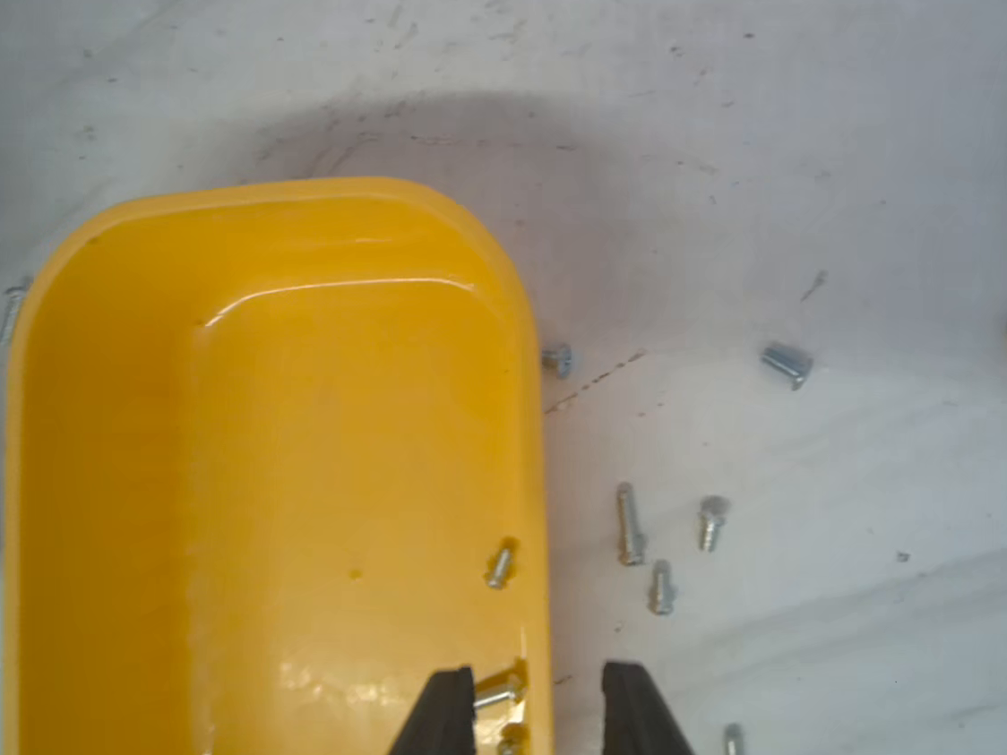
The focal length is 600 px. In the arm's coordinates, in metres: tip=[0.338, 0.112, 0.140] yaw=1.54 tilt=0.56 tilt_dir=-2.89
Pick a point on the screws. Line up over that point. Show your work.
Screws: pixel (500, 567)
Going straight down, the gripper lands at: (594, 537)
Error right in the image ≈ -0.035 m
Error up in the image ≈ -0.011 m
Image right, in the arm's axes = (cos(yaw), sin(yaw)) = (cos(1.54), sin(1.54)) = (0.031, 1.000)
Image up, in the arm's axes = (-sin(yaw), cos(yaw)) = (-1.000, 0.031)
Move = error right · image right + error up · image up = -0.035 · (0.031, 1.000) + (-0.011) · (-1.000, 0.031) = (0.010, -0.035) m
Target = tip + move = (0.338, 0.112) + (0.010, -0.035) = (0.348, 0.077) m
Distance to move = √(0.010² + (-0.035)²) = 0.036 m
Already lined up (within 0.02 m)? 0.036 ≥ 0.02, so no
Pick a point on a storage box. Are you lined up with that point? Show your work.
Storage box: pixel (288, 437)
Going straight down, the gripper lands at: (594, 537)
Error right in the image ≈ -0.122 m
Error up in the image ≈ 0.031 m
Image right, in the arm's axes = (cos(yaw), sin(yaw)) = (cos(1.54), sin(1.54)) = (0.031, 1.000)
Image up, in the arm's axes = (-sin(yaw), cos(yaw)) = (-1.000, 0.031)
Move = error right · image right + error up · image up = -0.122 · (0.031, 1.000) + 0.031 · (-1.000, 0.031) = (-0.035, -0.121) m
Target = tip + move = (0.338, 0.112) + (-0.035, -0.121) = (0.303, -0.009) m
Distance to move = √((-0.035)² + (-0.121)²) = 0.126 m
Lined up (within 0.02 m)? 0.126 ≥ 0.02, so no
